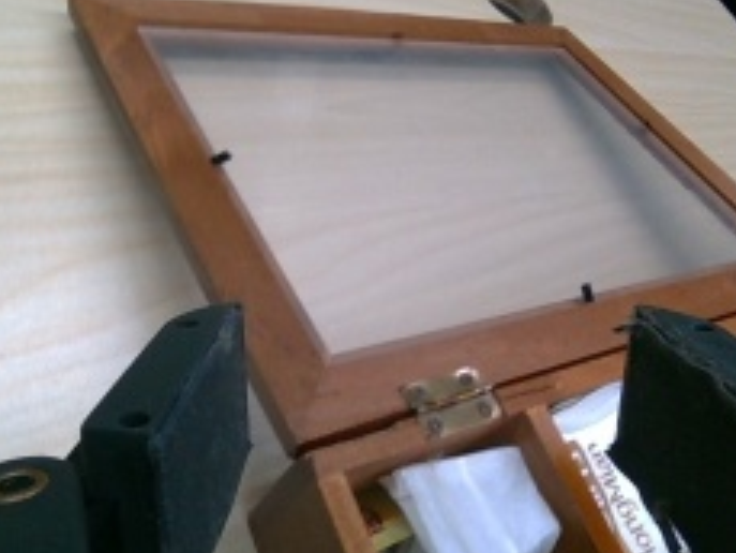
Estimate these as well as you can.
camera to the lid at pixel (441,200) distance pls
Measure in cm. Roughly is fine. About 29 cm.
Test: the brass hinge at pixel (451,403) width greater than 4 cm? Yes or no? No.
